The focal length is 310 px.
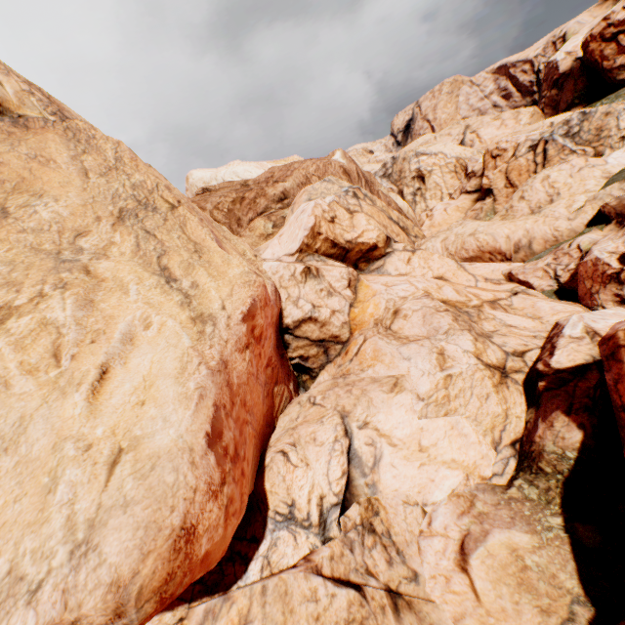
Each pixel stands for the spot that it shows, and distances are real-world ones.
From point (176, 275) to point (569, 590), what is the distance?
10.6 metres

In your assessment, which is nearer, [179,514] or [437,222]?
[179,514]

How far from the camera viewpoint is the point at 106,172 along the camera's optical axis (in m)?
10.4

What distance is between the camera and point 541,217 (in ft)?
49.1

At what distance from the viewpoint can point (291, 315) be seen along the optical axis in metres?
13.2

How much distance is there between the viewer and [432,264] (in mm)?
15344

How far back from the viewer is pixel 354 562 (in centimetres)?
744

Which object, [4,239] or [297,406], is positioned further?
[297,406]

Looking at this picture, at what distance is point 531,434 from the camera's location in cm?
816

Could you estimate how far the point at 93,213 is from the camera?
8.82m

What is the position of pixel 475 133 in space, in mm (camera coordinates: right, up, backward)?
(30796, 33940, -59188)

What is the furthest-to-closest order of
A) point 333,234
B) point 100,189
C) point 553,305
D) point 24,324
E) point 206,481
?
point 333,234
point 553,305
point 100,189
point 24,324
point 206,481

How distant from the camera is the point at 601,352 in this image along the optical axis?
21.5 feet

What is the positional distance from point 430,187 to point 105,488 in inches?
2065

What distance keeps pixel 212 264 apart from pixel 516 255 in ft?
44.4

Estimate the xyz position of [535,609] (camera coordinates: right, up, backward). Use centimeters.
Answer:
(430, -573, -602)

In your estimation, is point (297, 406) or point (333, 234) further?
point (333, 234)

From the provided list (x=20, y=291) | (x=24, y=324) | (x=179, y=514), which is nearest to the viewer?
(x=179, y=514)

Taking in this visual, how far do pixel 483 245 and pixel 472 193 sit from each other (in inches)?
1059

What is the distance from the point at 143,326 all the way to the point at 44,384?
6.29ft

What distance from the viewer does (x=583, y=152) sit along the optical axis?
26.0m

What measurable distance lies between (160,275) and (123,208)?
127 inches

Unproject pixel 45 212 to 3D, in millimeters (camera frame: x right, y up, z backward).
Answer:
(-6911, 2590, -8086)
